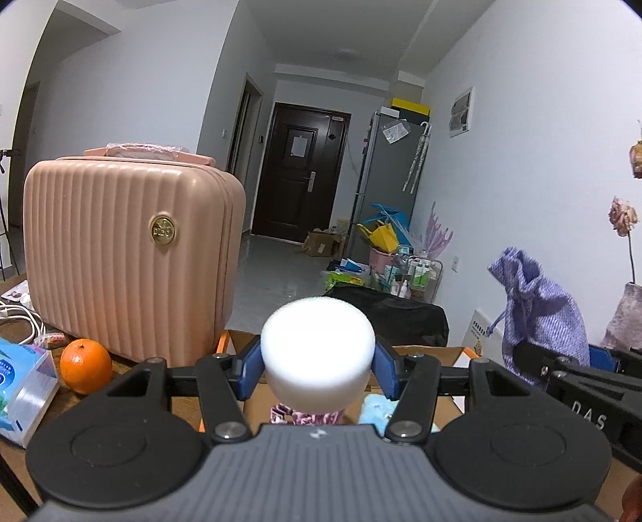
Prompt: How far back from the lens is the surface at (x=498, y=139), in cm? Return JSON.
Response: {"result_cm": 127.9}

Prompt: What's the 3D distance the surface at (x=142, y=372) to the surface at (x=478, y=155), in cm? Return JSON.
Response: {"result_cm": 187.8}

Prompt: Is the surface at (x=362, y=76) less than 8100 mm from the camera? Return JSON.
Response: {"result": true}

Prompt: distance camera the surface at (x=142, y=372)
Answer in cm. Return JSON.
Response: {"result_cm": 8.3}

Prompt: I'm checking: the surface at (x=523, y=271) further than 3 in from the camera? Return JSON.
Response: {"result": true}

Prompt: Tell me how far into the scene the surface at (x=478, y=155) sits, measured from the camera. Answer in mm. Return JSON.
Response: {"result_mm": 1513}

